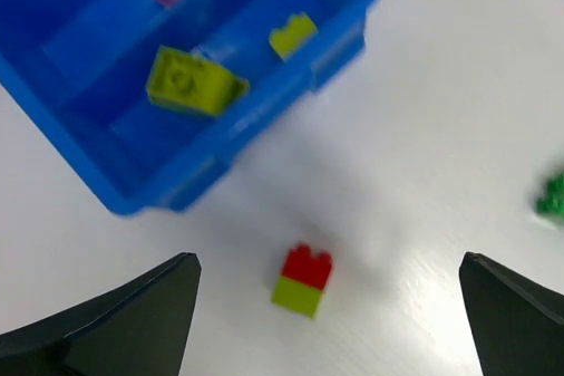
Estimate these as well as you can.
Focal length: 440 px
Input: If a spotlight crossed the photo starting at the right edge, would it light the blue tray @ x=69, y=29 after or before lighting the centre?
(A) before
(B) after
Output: B
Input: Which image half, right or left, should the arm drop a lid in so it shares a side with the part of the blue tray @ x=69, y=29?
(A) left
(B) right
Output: A
